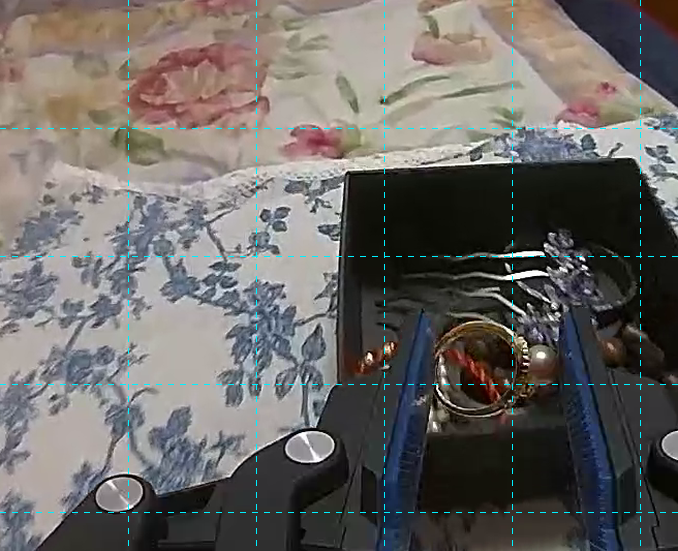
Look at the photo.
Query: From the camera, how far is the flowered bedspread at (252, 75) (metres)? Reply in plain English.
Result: The camera sees the flowered bedspread at (252, 75) at a depth of 1.031 metres.
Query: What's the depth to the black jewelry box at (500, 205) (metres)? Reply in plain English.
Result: In camera coordinates, the black jewelry box at (500, 205) has a depth of 0.270 metres.
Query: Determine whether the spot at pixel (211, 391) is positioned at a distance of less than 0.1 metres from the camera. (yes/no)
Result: no
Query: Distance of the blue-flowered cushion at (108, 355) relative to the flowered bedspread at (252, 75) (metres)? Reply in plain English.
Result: The distance separating the flowered bedspread at (252, 75) and the blue-flowered cushion at (108, 355) is roughly 0.832 metres.
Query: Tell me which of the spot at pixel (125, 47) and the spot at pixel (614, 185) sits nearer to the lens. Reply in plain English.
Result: Of the two, the spot at pixel (125, 47) and the spot at pixel (614, 185), the one nearest the camera is the spot at pixel (614, 185).
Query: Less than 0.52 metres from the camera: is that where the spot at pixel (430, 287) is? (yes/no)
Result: yes
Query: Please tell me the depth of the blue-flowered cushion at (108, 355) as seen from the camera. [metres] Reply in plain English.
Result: Looking through the camera, the blue-flowered cushion at (108, 355) is about 0.285 metres away.
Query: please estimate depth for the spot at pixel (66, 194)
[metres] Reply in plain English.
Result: In camera coordinates, the spot at pixel (66, 194) has a depth of 0.744 metres.
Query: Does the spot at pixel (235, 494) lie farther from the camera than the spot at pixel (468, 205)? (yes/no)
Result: no
